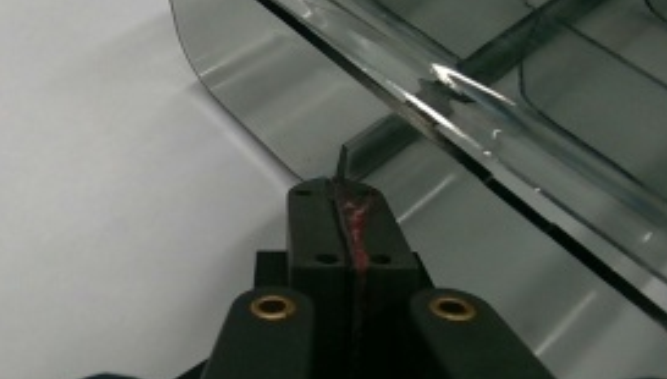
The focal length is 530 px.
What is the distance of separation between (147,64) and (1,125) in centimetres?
4.2

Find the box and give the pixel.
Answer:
(543, 57)

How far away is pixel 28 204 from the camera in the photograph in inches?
4.58

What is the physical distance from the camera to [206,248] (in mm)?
116

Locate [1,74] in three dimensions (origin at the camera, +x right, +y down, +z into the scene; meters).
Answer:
(-0.091, -0.032, 0.136)

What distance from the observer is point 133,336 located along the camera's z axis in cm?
10.3

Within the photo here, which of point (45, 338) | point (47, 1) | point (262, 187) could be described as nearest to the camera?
point (45, 338)

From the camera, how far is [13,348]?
9.9 cm

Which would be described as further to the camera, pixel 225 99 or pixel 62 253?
pixel 225 99

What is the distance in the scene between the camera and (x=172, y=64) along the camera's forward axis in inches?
5.71

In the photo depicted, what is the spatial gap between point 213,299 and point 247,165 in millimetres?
36

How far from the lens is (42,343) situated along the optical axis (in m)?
0.100

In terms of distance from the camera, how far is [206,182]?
126 millimetres

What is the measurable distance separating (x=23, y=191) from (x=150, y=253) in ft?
0.117

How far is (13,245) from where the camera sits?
110 millimetres

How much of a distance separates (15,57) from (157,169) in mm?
59

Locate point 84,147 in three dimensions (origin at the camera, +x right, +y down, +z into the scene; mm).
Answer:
(-62, -10, 126)

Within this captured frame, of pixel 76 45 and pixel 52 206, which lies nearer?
pixel 52 206
